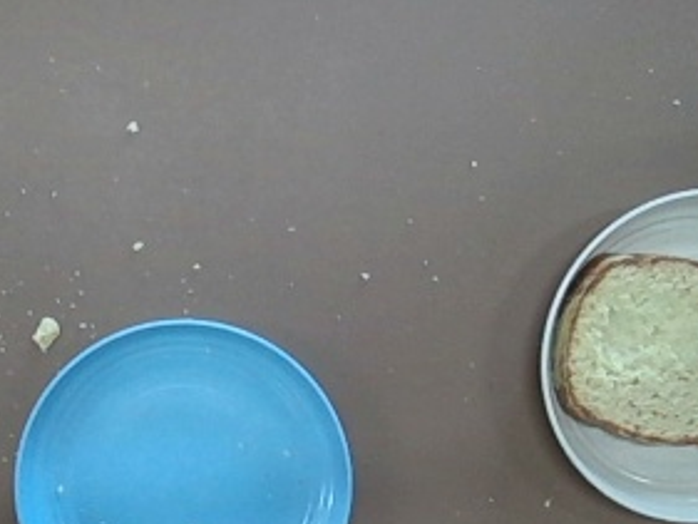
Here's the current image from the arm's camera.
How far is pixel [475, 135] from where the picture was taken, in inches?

Around 23.8 in

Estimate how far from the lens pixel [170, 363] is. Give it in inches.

Around 22.0 in

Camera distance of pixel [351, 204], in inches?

Around 23.3 in

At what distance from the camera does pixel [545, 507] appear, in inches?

Around 24.0 in

